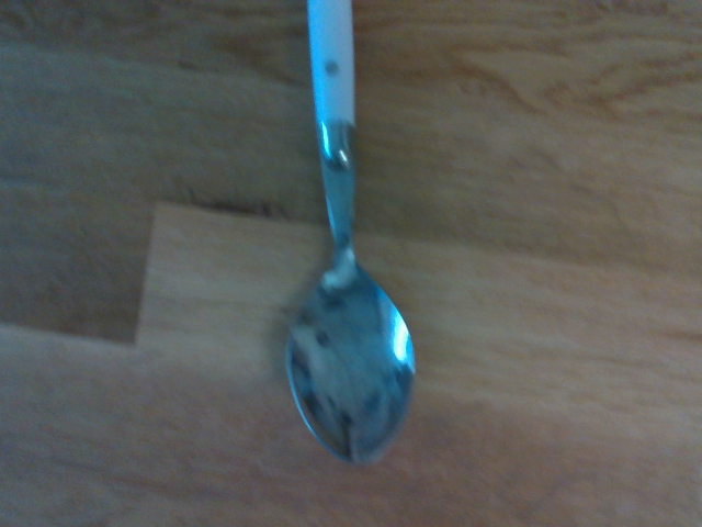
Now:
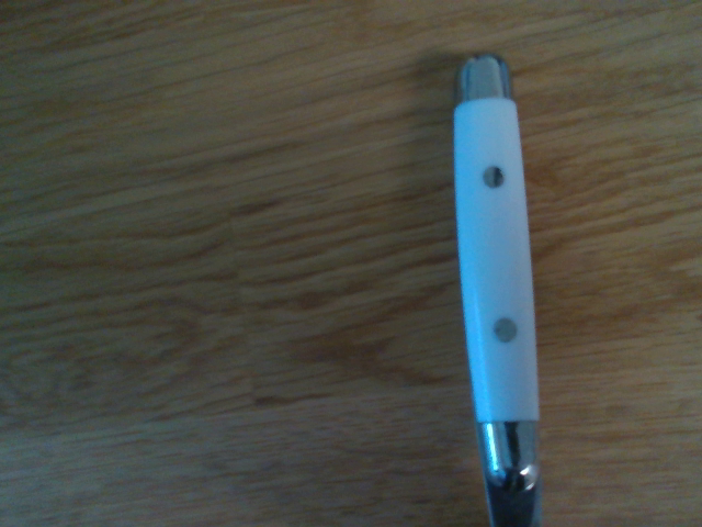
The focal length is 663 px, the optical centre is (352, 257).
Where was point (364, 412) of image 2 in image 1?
[244, 89]
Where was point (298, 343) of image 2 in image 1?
[217, 37]
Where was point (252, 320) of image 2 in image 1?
[193, 16]
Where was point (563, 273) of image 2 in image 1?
[391, 40]
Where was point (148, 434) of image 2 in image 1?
[108, 65]
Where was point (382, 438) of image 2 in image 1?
[250, 106]
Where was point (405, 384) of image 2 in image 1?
[274, 79]
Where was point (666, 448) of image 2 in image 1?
[414, 155]
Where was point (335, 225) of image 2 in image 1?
out of view
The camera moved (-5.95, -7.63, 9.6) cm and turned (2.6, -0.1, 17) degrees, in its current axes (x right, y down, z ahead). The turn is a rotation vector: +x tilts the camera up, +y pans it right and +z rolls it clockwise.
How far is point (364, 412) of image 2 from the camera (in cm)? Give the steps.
Same point in image 1: (244, 89)
Lens distortion: small
With the camera's turn undone = (244, 89) rotated by (-2.6, 0.1, -17) degrees = (207, 158)
Shift in y = 158 - 412 = -254 px
Pixels from centre = 158 - 257 = -99 px
Depth = (focal length * move down - pixels from centre * move ahead) / shift = (663 * (-7.63) - (-99) * 9.6) / (-254) = (-5058.69 - (-950.4)) / (-254) = -4108.29 / (-254) = 16.2 cm
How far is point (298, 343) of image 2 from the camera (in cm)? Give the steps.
Same point in image 1: (217, 37)
Lens distortion: small
With the camera's turn undone = (217, 37) rotated by (-2.6, 0.1, -17) degrees = (167, 118)
Shift in y = 118 - 343 = -225 px
Pixels from centre = 118 - 257 = -139 px
Depth = (focal length * move down - pixels from centre * move ahead) / shift = (663 * (-7.63) - (-139) * 9.6) / (-225) = (-5058.69 - (-1334.4)) / (-225) = -3724.29 / (-225) = 16.6 cm
